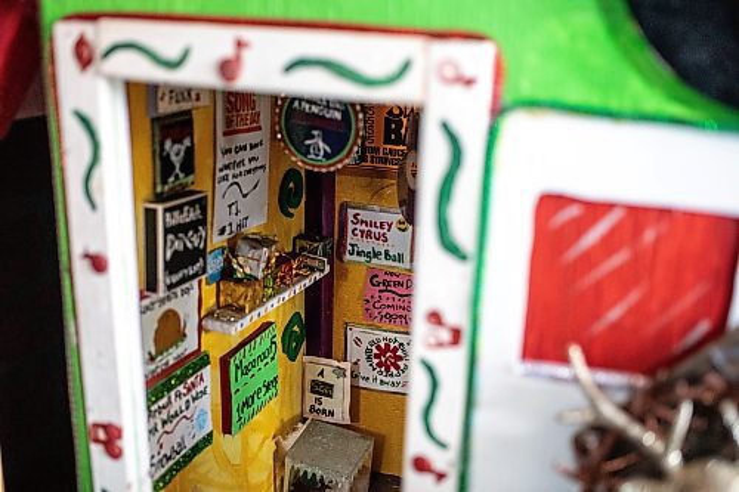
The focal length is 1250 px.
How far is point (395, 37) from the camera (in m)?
0.274
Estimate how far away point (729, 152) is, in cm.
26.2
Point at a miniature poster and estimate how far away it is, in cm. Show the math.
Location: (240, 163)
Opposite edges: (237, 232), (244, 93)
Apparent size = √((244 - 237)² + (232 - 93)²) = 139 px
Actual size ≈ 4.3 cm
Distance from the camera = focal length × actual size / apparent size = 1250 × 4.3 / 139 = 38.7 cm
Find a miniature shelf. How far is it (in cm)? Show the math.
Location: (263, 308)
Opposite edges: (209, 330), (330, 269)
Apparent size = √((330 - 209)² + (330 - 269)²) = 136 px
Actual size ≈ 4.0 cm
Distance from the camera = focal length × actual size / apparent size = 1250 × 4.0 / 136 = 36.8 cm
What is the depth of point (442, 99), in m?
0.273
